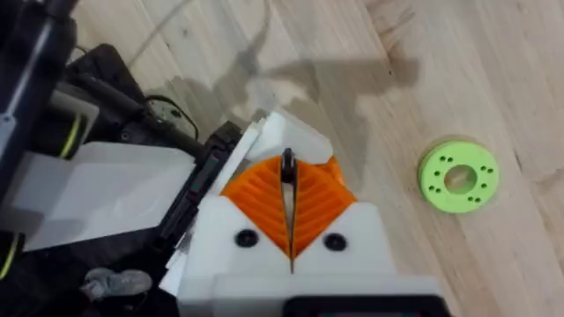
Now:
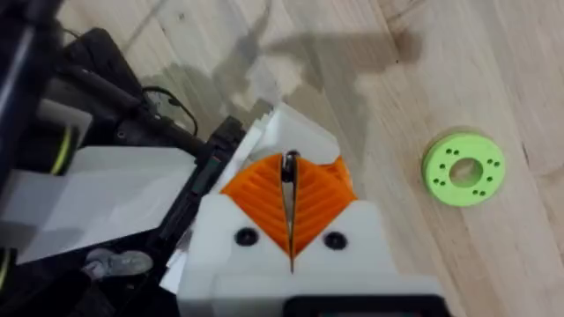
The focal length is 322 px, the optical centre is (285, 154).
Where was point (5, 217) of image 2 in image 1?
[20, 204]
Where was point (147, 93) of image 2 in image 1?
[151, 103]
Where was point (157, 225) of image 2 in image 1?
[157, 224]
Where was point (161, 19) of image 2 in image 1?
[166, 35]
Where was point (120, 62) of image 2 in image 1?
[126, 75]
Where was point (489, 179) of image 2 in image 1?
[483, 185]
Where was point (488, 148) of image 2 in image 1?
[481, 155]
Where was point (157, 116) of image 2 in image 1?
[159, 120]
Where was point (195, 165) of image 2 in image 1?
[194, 165]
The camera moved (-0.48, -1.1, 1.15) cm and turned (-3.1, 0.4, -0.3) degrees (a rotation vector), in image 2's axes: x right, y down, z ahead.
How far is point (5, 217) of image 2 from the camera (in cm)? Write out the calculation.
Match in image 1: (20, 204)
Lens distortion: small
Without the rotation = (20, 204) rotated by (3.1, -0.4, 0.3) degrees = (18, 185)
Disparity in y = 185 - 217 = -32 px
Pixels from centre = 185 - 154 = 31 px
Depth = (focal length * move down - pixels from centre * move ahead) / disparity = (322 * (-1.1) - 31 * 1.15) / (-32) = (-354.2 - 35.65) / (-32) = -389.85 / (-32) = 12.2 cm
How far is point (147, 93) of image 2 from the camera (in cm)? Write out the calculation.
Match in image 1: (151, 103)
Lens distortion: small
Without the rotation = (151, 103) rotated by (3.1, -0.4, 0.3) degrees = (147, 84)
Disparity in y = 84 - 93 = -9 px, too small to triangulate
Depth by eye ≈ 39.4 cm
